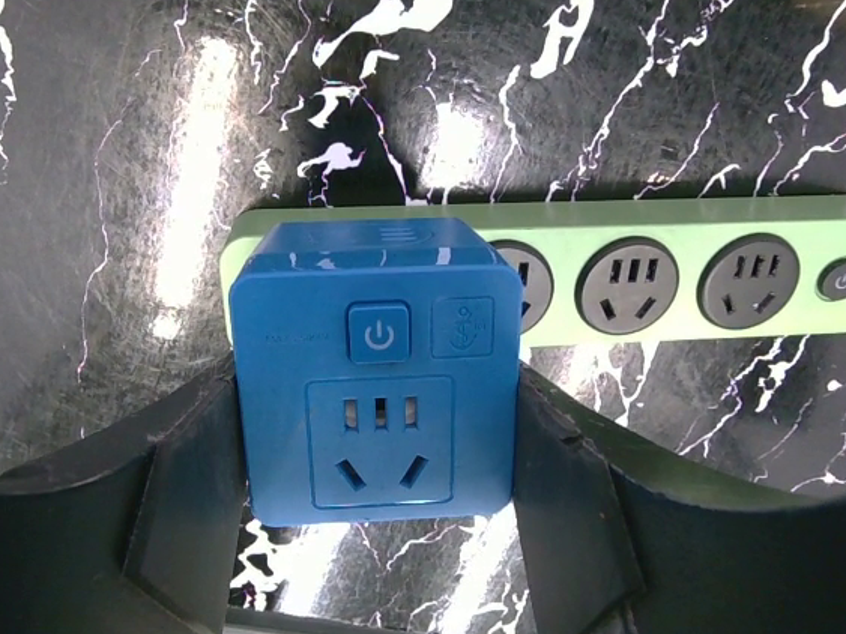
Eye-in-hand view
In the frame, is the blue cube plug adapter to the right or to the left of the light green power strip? left
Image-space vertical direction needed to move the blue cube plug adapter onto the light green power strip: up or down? up
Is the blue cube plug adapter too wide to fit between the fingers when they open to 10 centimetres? No
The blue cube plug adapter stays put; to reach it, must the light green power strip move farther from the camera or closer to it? closer
